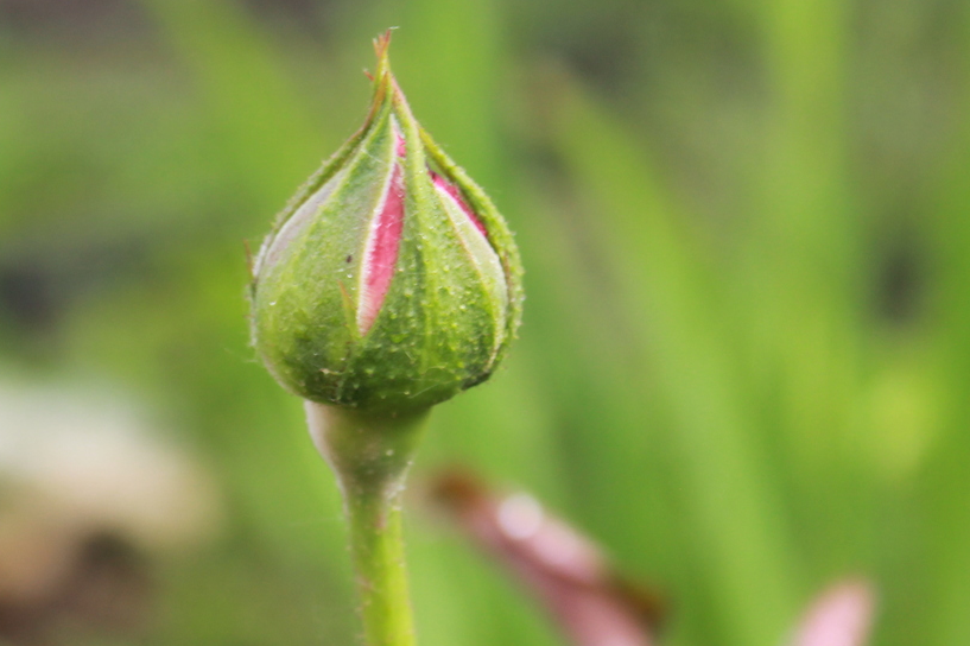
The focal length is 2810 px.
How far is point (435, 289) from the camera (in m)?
0.173
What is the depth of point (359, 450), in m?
0.175
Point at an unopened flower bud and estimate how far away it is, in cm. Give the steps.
Pixel: (386, 274)
Opposite edges: (367, 411), (386, 39)
Span in pixels = √((386 - 367)² + (411 - 39)²) = 372 px
Real span ≈ 2.3 cm
Depth = focal length · real span / span in pixels = 2810 · 2.3 / 372 = 17.4 cm
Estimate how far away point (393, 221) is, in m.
0.176
